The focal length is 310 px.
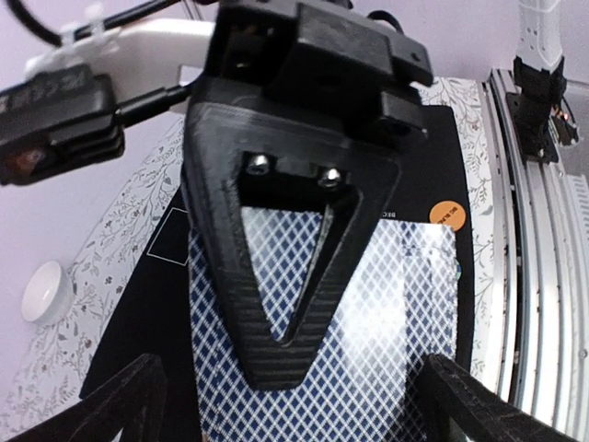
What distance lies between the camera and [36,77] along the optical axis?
67 millimetres

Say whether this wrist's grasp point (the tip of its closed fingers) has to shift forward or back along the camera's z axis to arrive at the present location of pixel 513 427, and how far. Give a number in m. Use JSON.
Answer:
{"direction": "back", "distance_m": 0.047}

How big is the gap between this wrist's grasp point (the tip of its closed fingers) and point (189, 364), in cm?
30.9

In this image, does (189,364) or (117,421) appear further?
(189,364)

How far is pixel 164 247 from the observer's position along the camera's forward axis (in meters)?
0.46

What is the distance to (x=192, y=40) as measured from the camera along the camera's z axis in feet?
0.28

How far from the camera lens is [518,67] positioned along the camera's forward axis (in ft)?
1.14

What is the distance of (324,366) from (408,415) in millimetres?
35

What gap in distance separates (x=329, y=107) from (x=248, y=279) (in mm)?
52

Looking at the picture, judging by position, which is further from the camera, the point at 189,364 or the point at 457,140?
the point at 457,140

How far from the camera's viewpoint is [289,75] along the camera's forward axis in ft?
0.24

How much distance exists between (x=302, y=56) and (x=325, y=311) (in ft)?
0.22

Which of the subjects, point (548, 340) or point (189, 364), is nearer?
point (548, 340)

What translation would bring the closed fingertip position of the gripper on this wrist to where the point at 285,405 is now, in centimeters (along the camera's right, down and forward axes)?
(-0.2, 0.3, -1.3)

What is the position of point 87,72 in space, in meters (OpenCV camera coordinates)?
(-0.062, -0.044, 0.074)

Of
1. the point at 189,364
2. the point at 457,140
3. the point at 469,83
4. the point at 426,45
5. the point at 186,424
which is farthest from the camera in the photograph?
the point at 426,45

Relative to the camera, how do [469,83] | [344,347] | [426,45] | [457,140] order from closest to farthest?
[344,347] → [457,140] → [469,83] → [426,45]

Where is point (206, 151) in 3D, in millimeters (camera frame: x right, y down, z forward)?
(-21, -16, 76)

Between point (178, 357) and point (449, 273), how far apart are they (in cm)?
35.8

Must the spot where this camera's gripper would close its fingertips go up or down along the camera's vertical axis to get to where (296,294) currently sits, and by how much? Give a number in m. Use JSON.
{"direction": "up", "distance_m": 0.029}

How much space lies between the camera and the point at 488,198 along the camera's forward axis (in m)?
0.38

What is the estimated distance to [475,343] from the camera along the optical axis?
276 mm

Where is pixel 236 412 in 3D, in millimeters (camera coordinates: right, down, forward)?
(-16, 56, 77)

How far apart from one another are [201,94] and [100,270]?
0.54 meters

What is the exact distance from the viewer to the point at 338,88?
7.7 cm

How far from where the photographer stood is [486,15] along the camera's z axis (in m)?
0.48

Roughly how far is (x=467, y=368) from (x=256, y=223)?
0.29 meters
